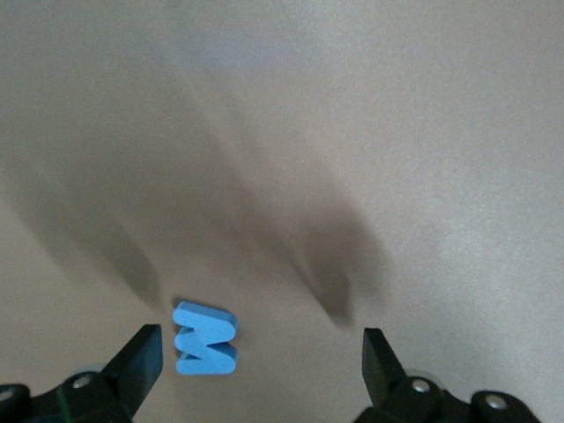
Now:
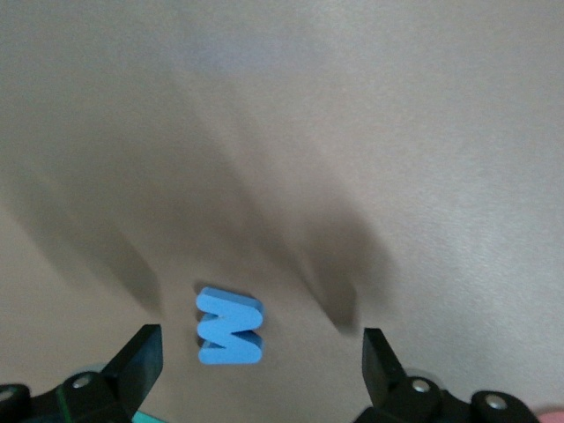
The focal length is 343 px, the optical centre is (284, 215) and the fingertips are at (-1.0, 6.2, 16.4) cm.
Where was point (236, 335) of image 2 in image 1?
[211, 347]
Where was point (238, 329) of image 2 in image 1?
[213, 341]
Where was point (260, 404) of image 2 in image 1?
[237, 411]
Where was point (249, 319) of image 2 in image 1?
[223, 332]
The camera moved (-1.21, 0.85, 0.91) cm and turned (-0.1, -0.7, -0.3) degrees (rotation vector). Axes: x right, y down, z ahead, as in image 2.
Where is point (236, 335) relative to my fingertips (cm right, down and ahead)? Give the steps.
Match in image 1: (211, 347)
Lens distortion: small
Without the rotation = (211, 347) rotated by (0.1, 0.7, 0.3) degrees = (215, 346)
Disparity in x = 215 − 236 = -21 px
Pixels from centre = 215 − 284 = -69 px
Depth = (focal length × move right − pixels from centre × move ahead) ÷ disparity = (343 × (-1.21) − (-69) × 0.91) ÷ (-21) = (-415.03 − (-62.79)) ÷ (-21) = -352.24 ÷ (-21) = 16.8 cm
Right of the camera = (x − centre x) × depth ÷ focal length = (236 − 284) × 16.8 ÷ 343 = -2.4 cm
Down from the camera = (y − centre y) × depth ÷ focal length = (335 − 215) × 16.8 ÷ 343 = 5.9 cm
From the fingertips = (right, down, depth) − fingertips = (-2.4, 5.9, 16.8) − (-1.0, 6.2, 16.4) = (-1.4, -0.3, 0.4) cm
If I closed now, would that point be between the fingertips? yes
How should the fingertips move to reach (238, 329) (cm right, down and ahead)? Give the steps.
Match in image 1: (213, 341)
Lens distortion: small
Without the rotation = (213, 341) rotated by (0.1, 0.7, 0.3) degrees = (217, 340)
Disparity in x = 217 − 238 = -21 px
Pixels from centre = 217 − 284 = -67 px
Depth = (focal length × move right − pixels from centre × move ahead) ÷ disparity = (343 × (-1.21) − (-67) × 0.91) ÷ (-21) = (-415.03 − (-60.97)) ÷ (-21) = -354.06 ÷ (-21) = 16.9 cm
Right of the camera = (x − centre x) × depth ÷ focal length = (238 − 284) × 16.9 ÷ 343 = -2.3 cm
Down from the camera = (y − centre y) × depth ÷ focal length = (329 − 215) × 16.9 ÷ 343 = 5.6 cm
From the fingertips = (right, down, depth) − fingertips = (-2.3, 5.6, 16.9) − (-1.0, 6.2, 16.4) = (-1.3, -0.6, 0.5) cm
If I closed now, would that point be between the fingertips? maybe
